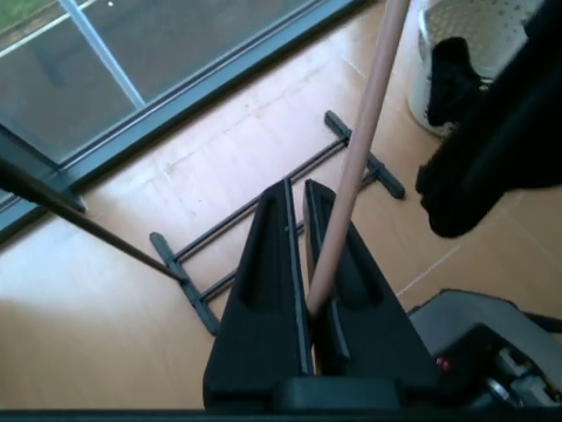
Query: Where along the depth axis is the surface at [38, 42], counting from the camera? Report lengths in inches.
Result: 37.9 inches
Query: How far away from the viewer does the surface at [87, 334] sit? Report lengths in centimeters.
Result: 117.8 centimeters
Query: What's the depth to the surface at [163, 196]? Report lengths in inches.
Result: 51.8 inches
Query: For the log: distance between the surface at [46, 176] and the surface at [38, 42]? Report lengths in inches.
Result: 16.1 inches
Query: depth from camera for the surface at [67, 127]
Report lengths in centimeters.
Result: 122.3 centimeters
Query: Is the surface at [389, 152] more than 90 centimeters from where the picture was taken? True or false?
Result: true
